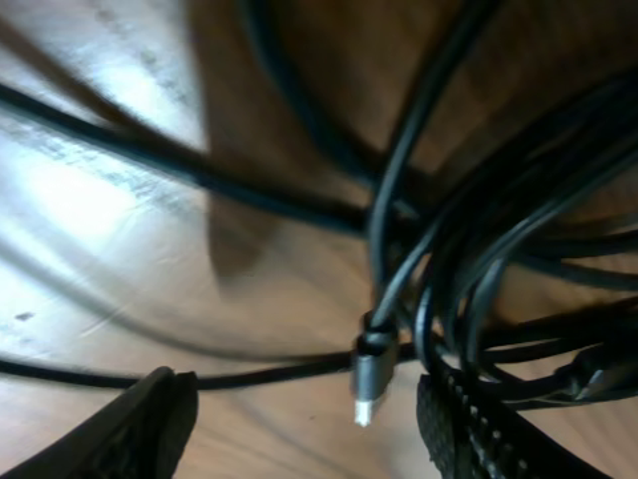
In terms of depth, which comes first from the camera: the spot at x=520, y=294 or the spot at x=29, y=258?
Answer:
the spot at x=29, y=258
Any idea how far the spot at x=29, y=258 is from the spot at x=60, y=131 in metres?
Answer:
0.037 m
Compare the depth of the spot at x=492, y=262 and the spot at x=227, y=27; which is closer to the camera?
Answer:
the spot at x=227, y=27
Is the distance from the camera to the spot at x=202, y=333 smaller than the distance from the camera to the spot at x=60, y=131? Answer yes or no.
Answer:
no
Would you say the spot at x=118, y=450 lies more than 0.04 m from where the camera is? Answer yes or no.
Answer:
yes
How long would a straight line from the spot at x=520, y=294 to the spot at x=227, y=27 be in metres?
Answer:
0.101 m
